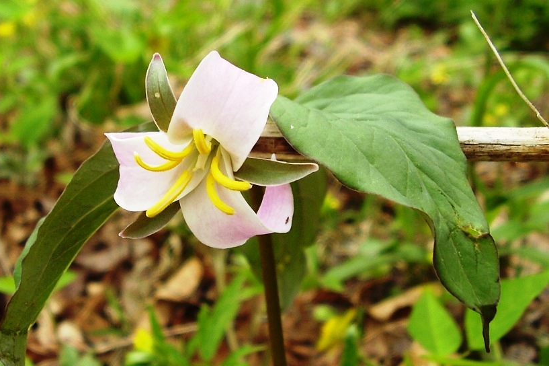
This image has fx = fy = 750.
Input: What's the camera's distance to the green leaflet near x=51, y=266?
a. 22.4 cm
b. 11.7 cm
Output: a
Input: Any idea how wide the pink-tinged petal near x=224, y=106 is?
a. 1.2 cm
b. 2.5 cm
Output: b
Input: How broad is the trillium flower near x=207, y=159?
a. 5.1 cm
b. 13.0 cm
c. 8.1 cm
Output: a
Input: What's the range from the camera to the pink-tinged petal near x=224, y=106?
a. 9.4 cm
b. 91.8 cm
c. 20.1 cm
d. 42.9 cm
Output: c
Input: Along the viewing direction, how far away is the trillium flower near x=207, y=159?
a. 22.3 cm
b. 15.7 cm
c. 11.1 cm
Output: a
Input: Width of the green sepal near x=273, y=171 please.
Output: 0.8 cm.
